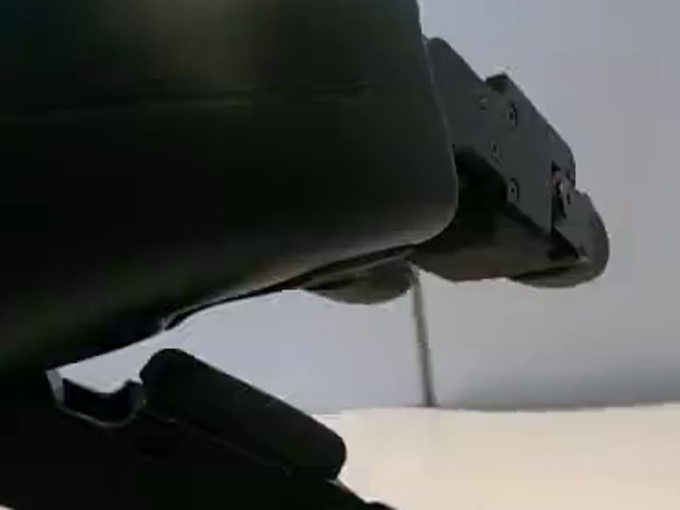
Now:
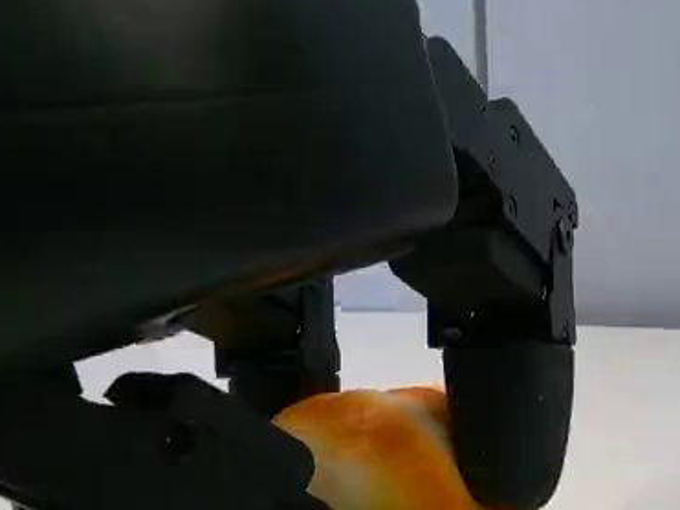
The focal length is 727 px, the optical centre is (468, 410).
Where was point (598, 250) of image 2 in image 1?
[517, 337]
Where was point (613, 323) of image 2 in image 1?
[536, 396]
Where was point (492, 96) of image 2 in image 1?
hidden
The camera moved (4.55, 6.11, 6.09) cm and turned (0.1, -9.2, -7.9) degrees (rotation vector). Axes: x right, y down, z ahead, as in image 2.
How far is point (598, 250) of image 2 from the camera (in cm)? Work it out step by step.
Same point in image 1: (517, 337)
Lens distortion: small
With the camera's turn undone = (517, 337) rotated by (-0.1, 9.2, 7.9) degrees = (646, 352)
Shift in y = 352 - 250 = 102 px
Pixels from centre = 352 - 410 = -58 px
Depth = (focal length * move down - pixels from centre * move ahead) / shift = (727 * 6.11 - (-58) * 6.09) / 102 = (4441.97 - (-353.22)) / 102 = 4795.19 / 102 = 47.0 cm
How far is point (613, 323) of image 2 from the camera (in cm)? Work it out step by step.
Same point in image 1: (536, 396)
Lens distortion: small
With the camera's turn undone = (536, 396) rotated by (-0.1, 9.2, 7.9) degrees = (657, 415)
Shift in y = 415 - 323 = 92 px
Pixels from centre = 415 - 410 = 5 px
Depth = (focal length * move down - pixels from centre * move ahead) / shift = (727 * 6.11 - 5 * 6.09) / 92 = (4441.97 - 30.45) / 92 = 4411.52 / 92 = 48.0 cm
